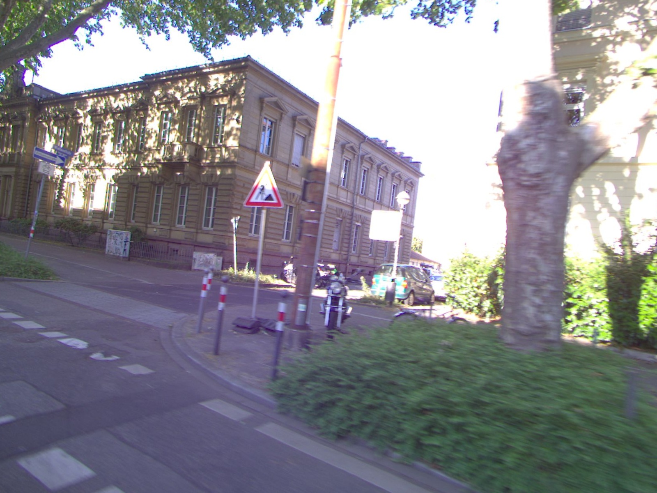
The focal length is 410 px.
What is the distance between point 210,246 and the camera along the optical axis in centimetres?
2087

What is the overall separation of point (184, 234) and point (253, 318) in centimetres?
1474

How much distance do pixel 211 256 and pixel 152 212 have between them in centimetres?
725

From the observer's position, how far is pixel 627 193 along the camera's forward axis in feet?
42.5

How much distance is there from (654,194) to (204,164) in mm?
19077

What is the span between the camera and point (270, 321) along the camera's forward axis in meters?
8.38

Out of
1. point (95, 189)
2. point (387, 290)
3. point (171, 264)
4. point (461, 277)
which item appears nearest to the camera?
point (461, 277)

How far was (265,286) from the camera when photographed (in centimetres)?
1753

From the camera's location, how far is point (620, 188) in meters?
13.1

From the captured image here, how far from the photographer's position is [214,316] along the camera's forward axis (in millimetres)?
8537

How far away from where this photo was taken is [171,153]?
2215 cm

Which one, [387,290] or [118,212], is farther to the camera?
[118,212]

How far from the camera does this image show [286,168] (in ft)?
77.9

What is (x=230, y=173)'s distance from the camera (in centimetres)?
2078

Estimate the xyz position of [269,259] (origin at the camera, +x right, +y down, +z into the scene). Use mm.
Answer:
(-3371, 724, 22985)

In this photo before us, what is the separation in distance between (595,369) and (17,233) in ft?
108

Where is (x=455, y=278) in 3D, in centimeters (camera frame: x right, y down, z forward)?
(382, 94, 1222)

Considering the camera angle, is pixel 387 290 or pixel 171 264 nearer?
pixel 387 290

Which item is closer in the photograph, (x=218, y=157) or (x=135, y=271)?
(x=135, y=271)

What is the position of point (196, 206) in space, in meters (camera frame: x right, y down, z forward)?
(-7.11, -2.07, 21.78)

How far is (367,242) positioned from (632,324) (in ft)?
76.6

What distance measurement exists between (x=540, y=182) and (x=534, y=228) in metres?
0.47

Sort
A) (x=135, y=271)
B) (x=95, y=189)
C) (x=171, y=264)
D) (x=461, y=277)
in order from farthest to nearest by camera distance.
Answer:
1. (x=95, y=189)
2. (x=171, y=264)
3. (x=135, y=271)
4. (x=461, y=277)
